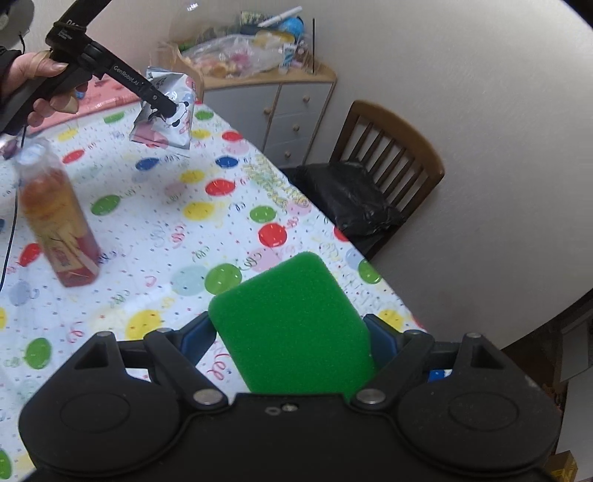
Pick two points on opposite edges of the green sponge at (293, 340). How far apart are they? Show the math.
True size ≈ 6.2 cm
Edges: (238, 371), (354, 308)
Size in the image = √((354 - 238)² + (371 - 308)²) = 132 px
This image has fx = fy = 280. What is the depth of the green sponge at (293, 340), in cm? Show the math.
Depth = focal length × true size / size in the image = 280 × 6.2 / 132 = 13.2 cm
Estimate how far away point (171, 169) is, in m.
0.418
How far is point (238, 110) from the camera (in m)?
0.730
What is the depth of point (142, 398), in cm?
5.5
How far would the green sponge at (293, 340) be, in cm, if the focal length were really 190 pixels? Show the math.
Depth = focal length × true size / size in the image = 190 × 6.2 / 132 = 8.9 cm
